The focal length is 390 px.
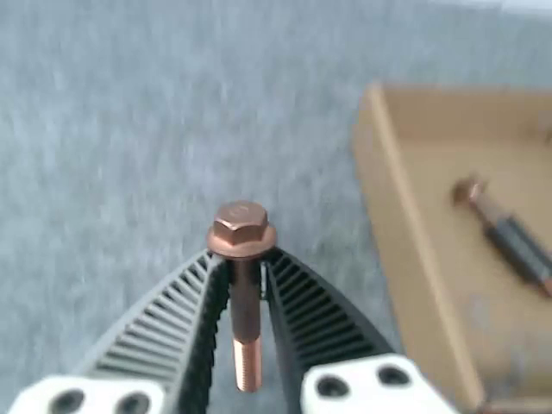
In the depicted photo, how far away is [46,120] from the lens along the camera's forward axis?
200 millimetres

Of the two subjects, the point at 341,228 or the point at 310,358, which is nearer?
the point at 310,358

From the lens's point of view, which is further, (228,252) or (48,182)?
(48,182)

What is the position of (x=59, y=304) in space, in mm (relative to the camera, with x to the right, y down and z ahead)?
(-88, 39, 159)

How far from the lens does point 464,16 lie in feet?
0.882

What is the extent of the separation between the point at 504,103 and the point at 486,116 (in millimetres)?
11

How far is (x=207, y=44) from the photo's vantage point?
9.24 inches

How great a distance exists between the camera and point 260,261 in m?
0.114

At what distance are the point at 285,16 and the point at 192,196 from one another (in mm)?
142

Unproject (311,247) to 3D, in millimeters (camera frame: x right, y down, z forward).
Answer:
(17, 17, 181)

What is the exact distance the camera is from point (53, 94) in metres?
0.208

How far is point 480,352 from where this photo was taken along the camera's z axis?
16.5 cm

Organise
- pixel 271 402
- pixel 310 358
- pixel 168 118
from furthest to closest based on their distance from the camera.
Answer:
pixel 168 118
pixel 271 402
pixel 310 358

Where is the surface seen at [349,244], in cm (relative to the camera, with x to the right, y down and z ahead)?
(3.6, 1.6, 18.4)

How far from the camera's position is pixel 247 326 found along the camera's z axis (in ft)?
0.410

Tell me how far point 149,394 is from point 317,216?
129 millimetres

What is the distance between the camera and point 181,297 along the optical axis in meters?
0.099

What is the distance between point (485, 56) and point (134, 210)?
236mm

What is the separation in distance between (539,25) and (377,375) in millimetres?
304

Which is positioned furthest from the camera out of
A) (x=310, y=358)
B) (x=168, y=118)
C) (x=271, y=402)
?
(x=168, y=118)

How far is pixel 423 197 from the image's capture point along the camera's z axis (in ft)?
0.649

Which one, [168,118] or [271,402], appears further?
[168,118]

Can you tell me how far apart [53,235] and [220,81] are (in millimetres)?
119
